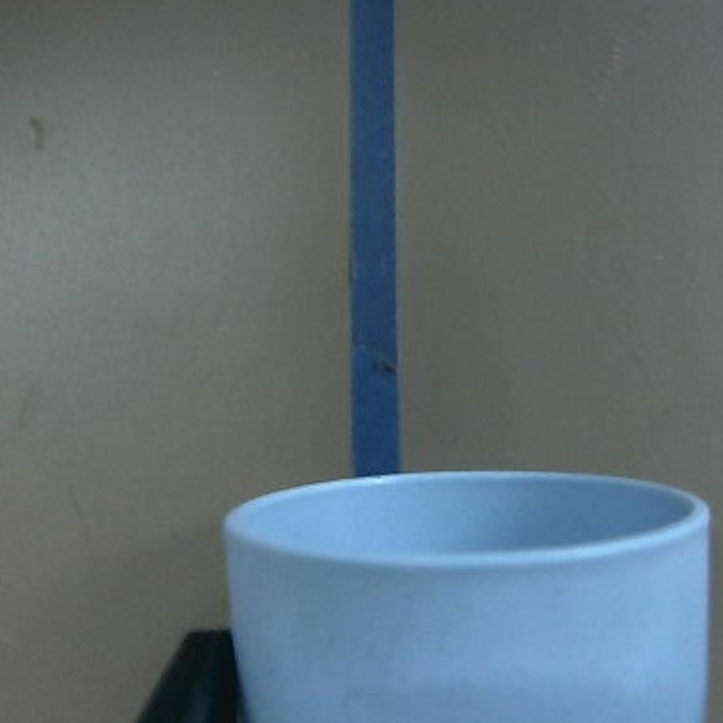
wrist-cam fingertip alignment to the cup:
1.0 cm to the left, 2.0 cm up
